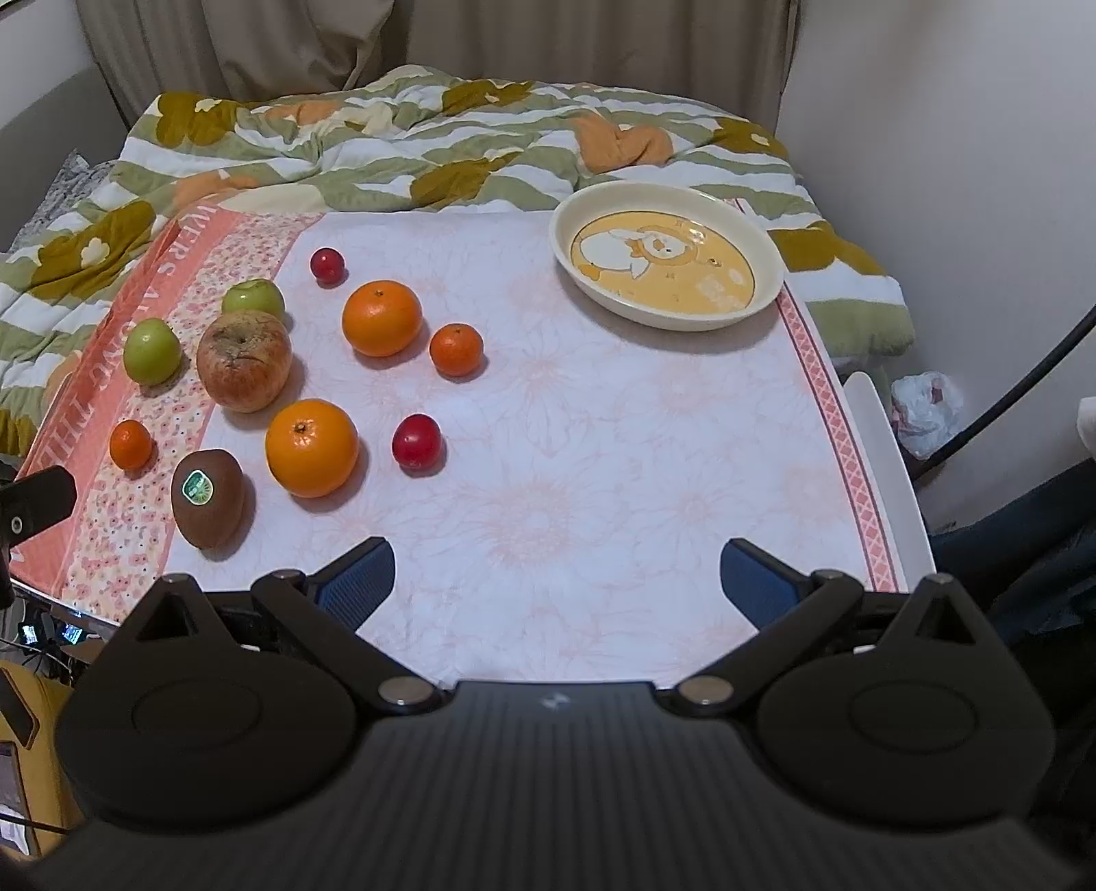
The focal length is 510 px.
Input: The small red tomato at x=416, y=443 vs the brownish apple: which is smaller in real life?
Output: small red tomato
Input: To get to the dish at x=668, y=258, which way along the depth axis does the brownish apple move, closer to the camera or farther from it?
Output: farther
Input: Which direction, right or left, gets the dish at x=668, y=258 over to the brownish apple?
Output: left
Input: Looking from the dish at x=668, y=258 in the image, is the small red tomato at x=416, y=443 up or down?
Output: down
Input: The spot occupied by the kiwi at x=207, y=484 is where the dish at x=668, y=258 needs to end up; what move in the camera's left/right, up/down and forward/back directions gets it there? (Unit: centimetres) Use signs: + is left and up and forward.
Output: +30.3, -18.0, -17.9
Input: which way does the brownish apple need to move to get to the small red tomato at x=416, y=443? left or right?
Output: right
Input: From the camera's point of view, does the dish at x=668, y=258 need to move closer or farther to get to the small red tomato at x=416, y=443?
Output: closer
